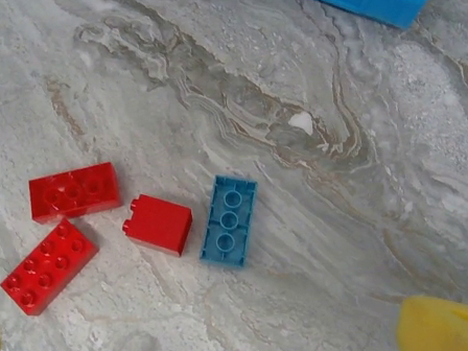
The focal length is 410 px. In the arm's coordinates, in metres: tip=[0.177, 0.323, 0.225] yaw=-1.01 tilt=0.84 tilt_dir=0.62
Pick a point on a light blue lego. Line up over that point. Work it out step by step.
Light blue lego: at (234, 194)
Spot straight below the gripper: (216, 332)
Error right in the image ≈ 0.018 m
Error up in the image ≈ 0.094 m
Image right, in the arm's axes = (cos(yaw), sin(yaw)) = (cos(-1.01), sin(-1.01)) = (0.532, -0.847)
Image up, in the arm's axes = (-sin(yaw), cos(yaw)) = (0.847, 0.532)
Move = error right * image right + error up * image up = 0.018 * (0.532, -0.847) + 0.094 * (0.847, 0.532) = (0.089, 0.035) m
New position = tip + move = (0.177, 0.323) + (0.089, 0.035) = (0.266, 0.358) m
Length of the move = sqrt(0.089^2 + 0.035^2) = 0.096 m
Lined up to begin with (within 0.02 m)? 0.096 >= 0.02, so no
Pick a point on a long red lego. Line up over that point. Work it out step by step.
Long red lego: at (64, 252)
Spot straight below the gripper: (216, 332)
Error right in the image ≈ -0.106 m
Error up in the image ≈ 0.055 m
Image right, in the arm's axes = (cos(yaw), sin(yaw)) = (cos(-1.01), sin(-1.01)) = (0.532, -0.847)
Image up, in the arm's axes = (-sin(yaw), cos(yaw)) = (0.847, 0.532)
Move = error right * image right + error up * image up = -0.106 * (0.532, -0.847) + 0.055 * (0.847, 0.532) = (-0.010, 0.119) m
New position = tip + move = (0.177, 0.323) + (-0.010, 0.119) = (0.167, 0.442) m
Length of the move = sqrt((-0.010)^2 + 0.119^2) = 0.119 m
Lined up to begin with (within 0.02 m)? 0.119 >= 0.02, so no
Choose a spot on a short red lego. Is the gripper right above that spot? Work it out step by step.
Short red lego: at (160, 224)
Spot straight below the gripper: (216, 332)
Error right in the image ≈ -0.036 m
Error up in the image ≈ 0.071 m
Image right, in the arm's axes = (cos(yaw), sin(yaw)) = (cos(-1.01), sin(-1.01)) = (0.532, -0.847)
Image up, in the arm's axes = (-sin(yaw), cos(yaw)) = (0.847, 0.532)
Move = error right * image right + error up * image up = -0.036 * (0.532, -0.847) + 0.071 * (0.847, 0.532) = (0.041, 0.068) m
New position = tip + move = (0.177, 0.323) + (0.041, 0.068) = (0.218, 0.391) m
Length of the move = sqrt(0.041^2 + 0.068^2) = 0.079 m
Lined up (within 0.02 m)? 0.079 >= 0.02, so no
